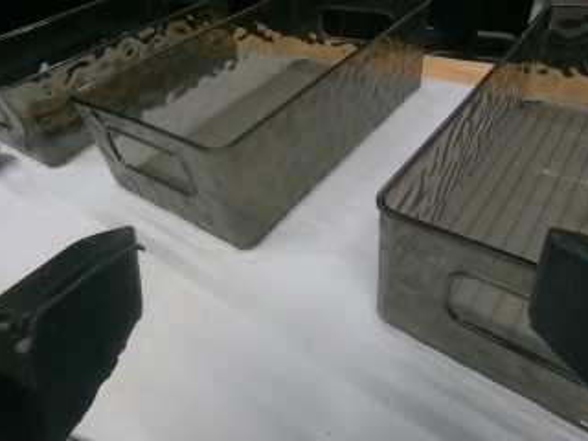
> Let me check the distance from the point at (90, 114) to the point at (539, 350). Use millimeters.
281
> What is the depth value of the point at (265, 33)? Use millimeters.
399
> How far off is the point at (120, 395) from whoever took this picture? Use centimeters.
19.2
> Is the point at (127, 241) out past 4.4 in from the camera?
No.
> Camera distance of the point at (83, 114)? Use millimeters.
273
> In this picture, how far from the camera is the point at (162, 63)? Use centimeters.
32.2
